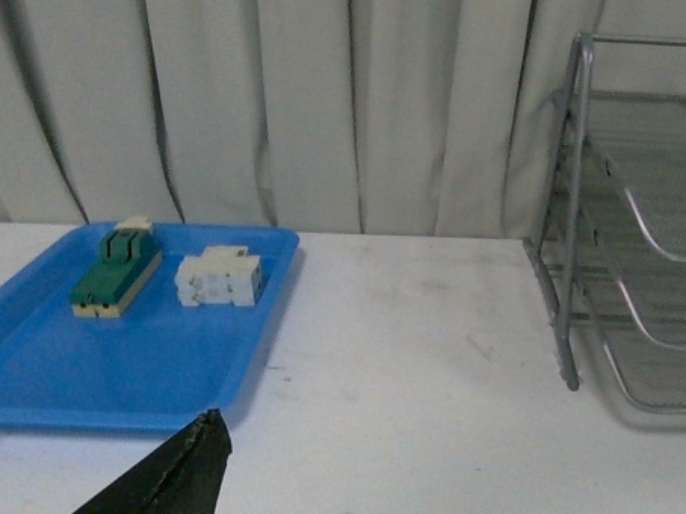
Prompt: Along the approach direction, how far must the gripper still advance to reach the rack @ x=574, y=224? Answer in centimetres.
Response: Roughly 40.4 cm.

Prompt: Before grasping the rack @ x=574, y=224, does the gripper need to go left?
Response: Nope.

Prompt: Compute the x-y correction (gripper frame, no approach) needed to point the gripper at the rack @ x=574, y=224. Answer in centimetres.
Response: 13.7 cm to the right, then 14.0 cm down.

